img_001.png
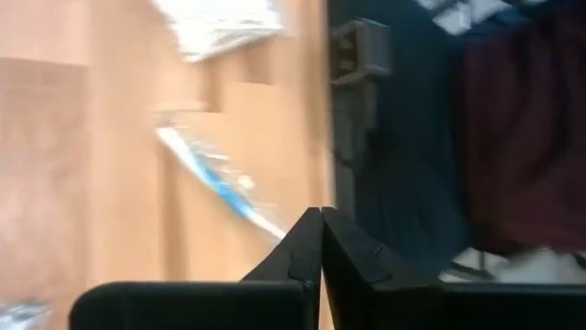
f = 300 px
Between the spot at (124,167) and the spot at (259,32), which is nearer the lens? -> The spot at (124,167) is in front.
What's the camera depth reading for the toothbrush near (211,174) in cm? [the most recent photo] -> 23.3cm or so.
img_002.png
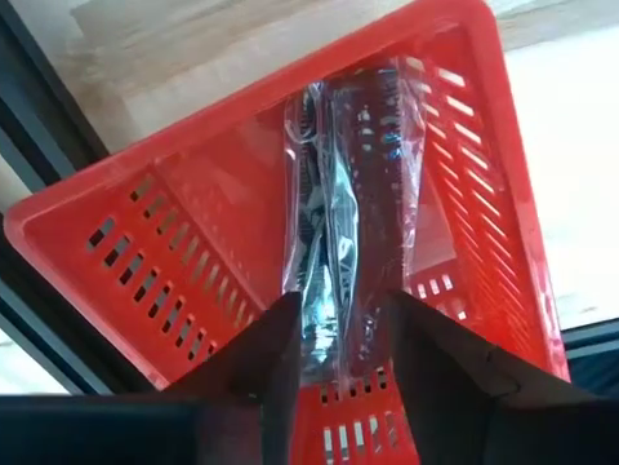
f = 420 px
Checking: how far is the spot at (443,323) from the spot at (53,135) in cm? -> Roughly 12.6cm in a straight line.
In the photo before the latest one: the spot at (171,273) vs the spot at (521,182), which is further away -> The farther one is the spot at (521,182).
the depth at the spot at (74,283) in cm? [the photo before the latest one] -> About 19.2cm.
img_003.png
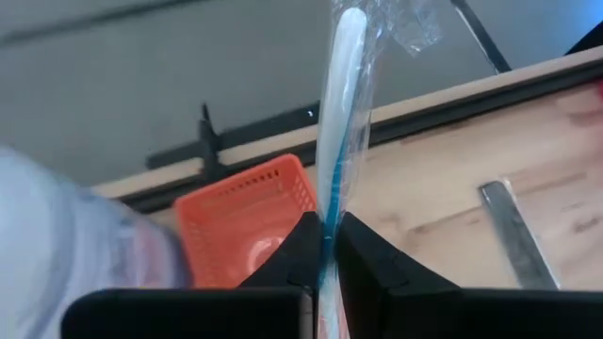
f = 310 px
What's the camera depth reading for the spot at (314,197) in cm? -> Approximately 26.4cm.
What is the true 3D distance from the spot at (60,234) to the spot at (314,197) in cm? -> Roughly 17.7cm in a straight line.
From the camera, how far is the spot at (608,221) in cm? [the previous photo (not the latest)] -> 15.9cm.
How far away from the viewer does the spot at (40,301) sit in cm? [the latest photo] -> Estimated at 11.2cm.
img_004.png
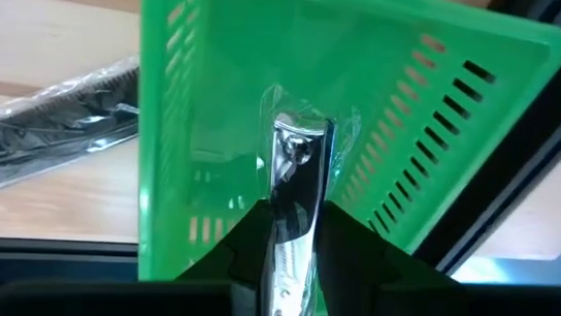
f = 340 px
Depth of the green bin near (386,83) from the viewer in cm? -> Roughly 14.9cm from the viewpoint.
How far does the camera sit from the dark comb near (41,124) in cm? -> It's 14.3cm away.
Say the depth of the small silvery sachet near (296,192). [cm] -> Maybe 9.5cm.
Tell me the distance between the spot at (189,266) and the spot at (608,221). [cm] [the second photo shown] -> approx 15.9cm
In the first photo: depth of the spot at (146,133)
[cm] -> That's 21.5cm.
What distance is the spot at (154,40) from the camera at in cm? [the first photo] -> Estimated at 22.0cm.
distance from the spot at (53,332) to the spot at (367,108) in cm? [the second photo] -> 16.7cm
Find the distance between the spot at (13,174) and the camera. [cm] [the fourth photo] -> It's about 15.8cm away.
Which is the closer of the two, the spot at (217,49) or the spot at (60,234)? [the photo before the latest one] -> The spot at (60,234), I think.
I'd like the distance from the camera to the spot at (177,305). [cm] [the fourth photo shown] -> Close to 3.5cm.
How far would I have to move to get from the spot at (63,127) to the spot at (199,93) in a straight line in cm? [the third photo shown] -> I get 53.2cm.
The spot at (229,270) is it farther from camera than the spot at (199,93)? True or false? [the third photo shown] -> False.
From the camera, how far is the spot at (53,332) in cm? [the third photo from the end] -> 18.3cm or so.
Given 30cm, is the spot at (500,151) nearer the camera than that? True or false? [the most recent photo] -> True.
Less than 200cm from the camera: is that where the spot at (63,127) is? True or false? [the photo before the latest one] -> True.
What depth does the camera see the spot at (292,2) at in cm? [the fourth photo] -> Its depth is about 12.5cm.
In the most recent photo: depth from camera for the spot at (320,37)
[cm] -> I'd estimate 13.4cm.
